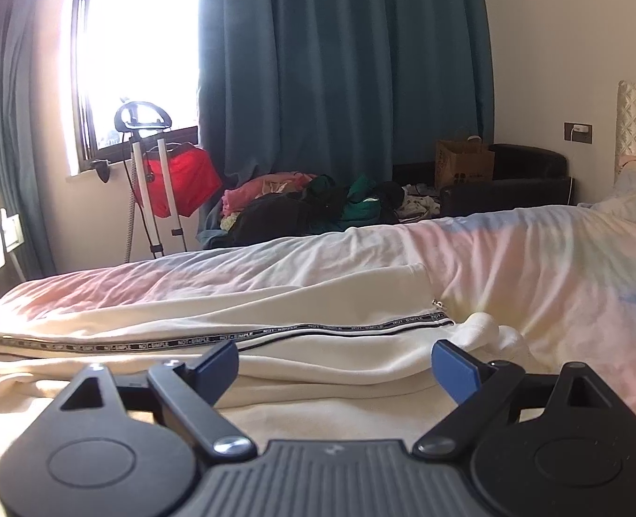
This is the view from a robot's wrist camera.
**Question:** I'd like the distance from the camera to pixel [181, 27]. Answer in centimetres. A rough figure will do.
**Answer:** 146cm.

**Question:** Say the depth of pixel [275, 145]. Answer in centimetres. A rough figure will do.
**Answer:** 157cm.

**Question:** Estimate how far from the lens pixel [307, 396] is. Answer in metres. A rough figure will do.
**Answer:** 0.32m.

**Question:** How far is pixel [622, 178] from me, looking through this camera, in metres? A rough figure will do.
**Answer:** 0.76m.

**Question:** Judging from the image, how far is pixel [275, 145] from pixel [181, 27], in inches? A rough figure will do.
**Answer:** 35in.

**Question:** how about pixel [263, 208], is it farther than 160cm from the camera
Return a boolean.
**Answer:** False

